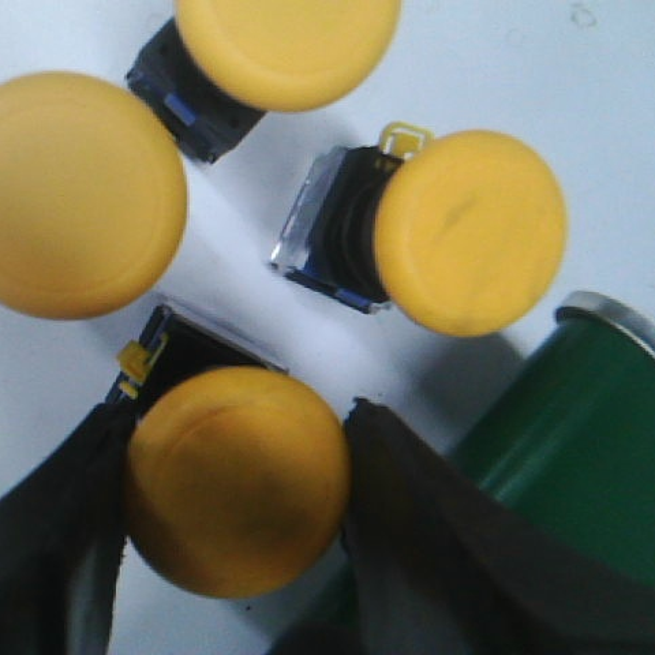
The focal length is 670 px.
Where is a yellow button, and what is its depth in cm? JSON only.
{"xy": [62, 187], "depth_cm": 10.3}
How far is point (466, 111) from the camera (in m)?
0.200
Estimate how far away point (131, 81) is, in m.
0.161
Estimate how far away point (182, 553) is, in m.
0.109
